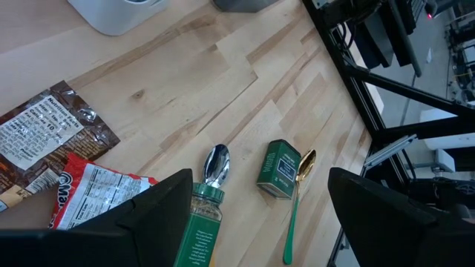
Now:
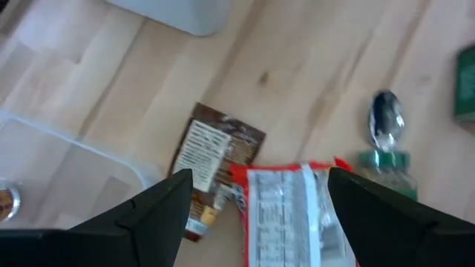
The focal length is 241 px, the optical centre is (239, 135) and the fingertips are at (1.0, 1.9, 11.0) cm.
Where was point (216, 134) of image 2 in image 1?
[69, 118]
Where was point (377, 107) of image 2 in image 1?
[215, 153]
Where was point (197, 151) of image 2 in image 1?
[34, 125]
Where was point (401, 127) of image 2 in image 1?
[225, 172]
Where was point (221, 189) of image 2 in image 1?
[46, 173]
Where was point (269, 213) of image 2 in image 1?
[91, 210]
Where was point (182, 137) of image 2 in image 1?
[23, 104]
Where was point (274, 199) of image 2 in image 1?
[104, 198]
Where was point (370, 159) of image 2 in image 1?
[198, 188]
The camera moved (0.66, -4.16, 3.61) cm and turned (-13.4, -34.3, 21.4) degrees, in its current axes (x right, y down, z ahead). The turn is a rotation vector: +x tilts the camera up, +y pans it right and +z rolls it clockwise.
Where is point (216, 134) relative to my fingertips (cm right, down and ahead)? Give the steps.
In image 1: (69, 118)
Lens distortion: small
With the camera's turn undone = (69, 118) rotated by (13.4, 34.3, -21.4) degrees = (226, 97)
Parallax in y = 97 - 134 = -37 px
Pixels from centre = 97 - 135 = -38 px
Depth = (focal length * move down - pixels from centre * move ahead) / parallax = (241 * (-4.16) - (-38) * 3.61) / (-37) = (-1002.56 - (-137.18)) / (-37) = -865.38 / (-37) = 23.4 cm
Right of the camera = (x - centre x) * depth / focal length = (216 - 239) * 23.4 / 241 = -2.2 cm
Down from the camera = (y - centre y) * depth / focal length = (134 - 135) * 23.4 / 241 = -0.1 cm
Offset = (right, down, depth) - fingertips = (-2.2, -0.1, 23.4) - (1.0, 1.9, 11.0) = (-3.2, -2.0, 12.4) cm
If I closed now, would that point be between the fingertips? no
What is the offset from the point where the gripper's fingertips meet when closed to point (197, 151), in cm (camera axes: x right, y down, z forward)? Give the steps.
In image 1: (34, 125)
Lens distortion: small
With the camera's turn undone = (34, 125) rotated by (13.4, 34.3, -21.4) degrees = (209, 112)
Parallax in y = 112 - 151 = -39 px
Pixels from centre = 112 - 135 = -23 px
Depth = (focal length * move down - pixels from centre * move ahead) / parallax = (241 * (-4.16) - (-23) * 3.61) / (-39) = (-1002.56 - (-83.03)) / (-39) = -919.53 / (-39) = 23.6 cm
Right of the camera = (x - centre x) * depth / focal length = (197 - 239) * 23.6 / 241 = -4.1 cm
Down from the camera = (y - centre y) * depth / focal length = (151 - 135) * 23.6 / 241 = 1.6 cm
Offset = (right, down, depth) - fingertips = (-4.1, 1.6, 23.6) - (1.0, 1.9, 11.0) = (-5.1, -0.3, 12.6) cm
If I closed now, would that point be between the fingertips? no
